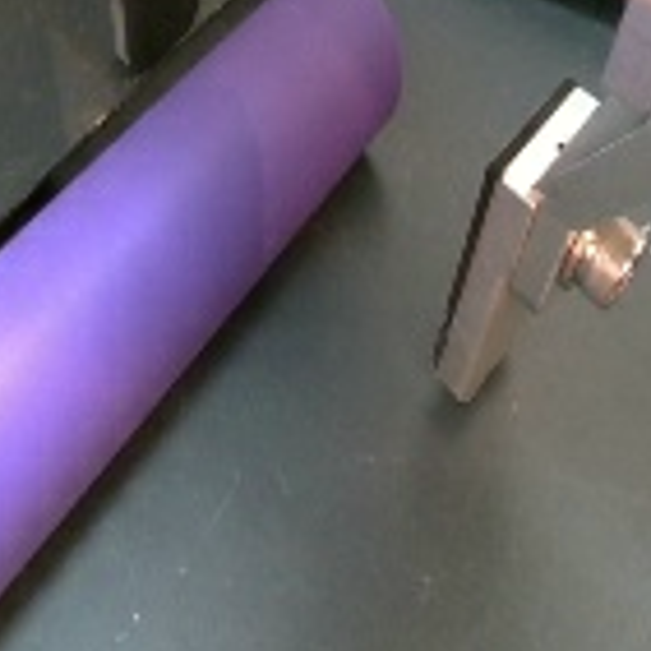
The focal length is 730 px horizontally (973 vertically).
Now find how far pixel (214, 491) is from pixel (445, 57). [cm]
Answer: Roughly 11.0 cm
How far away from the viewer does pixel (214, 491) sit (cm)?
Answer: Roughly 12.6 cm
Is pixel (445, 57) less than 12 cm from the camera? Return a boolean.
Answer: False
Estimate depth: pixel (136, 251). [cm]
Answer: Roughly 11.5 cm
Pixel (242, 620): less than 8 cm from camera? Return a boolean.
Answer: False
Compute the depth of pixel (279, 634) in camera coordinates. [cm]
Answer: Roughly 11.4 cm
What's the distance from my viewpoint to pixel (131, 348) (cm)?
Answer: Roughly 11.4 cm
